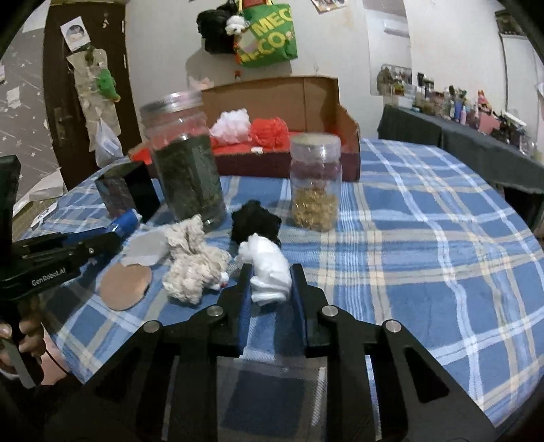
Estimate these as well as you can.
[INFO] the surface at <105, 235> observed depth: 0.155 metres.
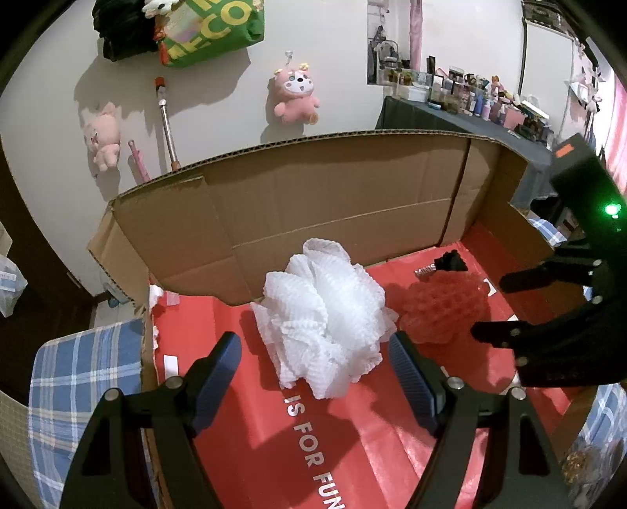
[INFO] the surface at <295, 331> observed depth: 0.138 metres.
